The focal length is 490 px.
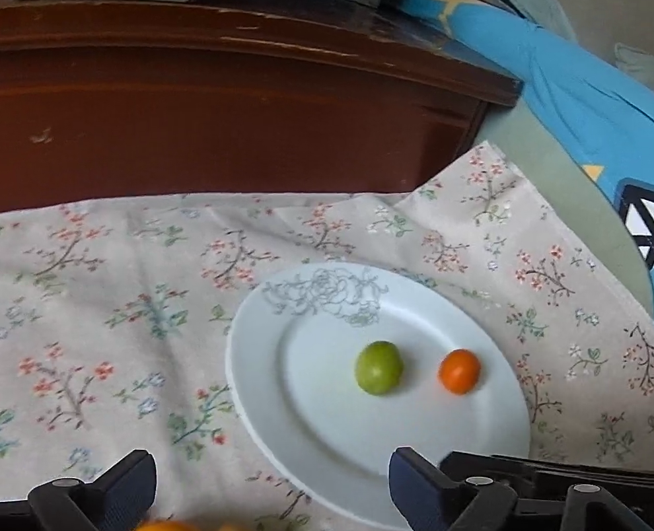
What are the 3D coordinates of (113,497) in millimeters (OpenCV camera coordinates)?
(-50, 54, 99)

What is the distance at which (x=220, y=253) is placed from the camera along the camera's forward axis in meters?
0.34

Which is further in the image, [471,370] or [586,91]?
[586,91]

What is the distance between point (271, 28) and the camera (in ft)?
0.97

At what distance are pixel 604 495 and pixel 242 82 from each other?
322 millimetres

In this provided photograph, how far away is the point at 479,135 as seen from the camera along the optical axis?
475 millimetres

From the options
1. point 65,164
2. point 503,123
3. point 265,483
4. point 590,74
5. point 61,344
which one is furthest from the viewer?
point 503,123

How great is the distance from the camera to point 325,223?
1.389 ft

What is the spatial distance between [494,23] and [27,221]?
1.526ft

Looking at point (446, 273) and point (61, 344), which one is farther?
point (446, 273)

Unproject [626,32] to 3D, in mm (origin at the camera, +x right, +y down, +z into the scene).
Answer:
(712, -575, 916)

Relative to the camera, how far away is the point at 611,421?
12.96 inches

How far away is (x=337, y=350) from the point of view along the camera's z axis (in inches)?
12.19

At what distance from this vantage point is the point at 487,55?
45.5 cm

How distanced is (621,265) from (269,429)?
0.979 feet

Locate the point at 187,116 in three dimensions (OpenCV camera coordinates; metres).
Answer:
(-0.096, -0.108, 0.330)

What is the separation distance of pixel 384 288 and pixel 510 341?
11.9 centimetres

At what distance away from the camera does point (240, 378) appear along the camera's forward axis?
0.840 feet

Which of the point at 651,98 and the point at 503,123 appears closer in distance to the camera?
the point at 651,98

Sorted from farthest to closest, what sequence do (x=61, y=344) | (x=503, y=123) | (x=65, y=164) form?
(x=503, y=123) > (x=65, y=164) > (x=61, y=344)

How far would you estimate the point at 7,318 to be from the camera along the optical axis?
25.0 cm

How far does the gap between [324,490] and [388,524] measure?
0.04 metres

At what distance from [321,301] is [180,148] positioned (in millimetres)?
152
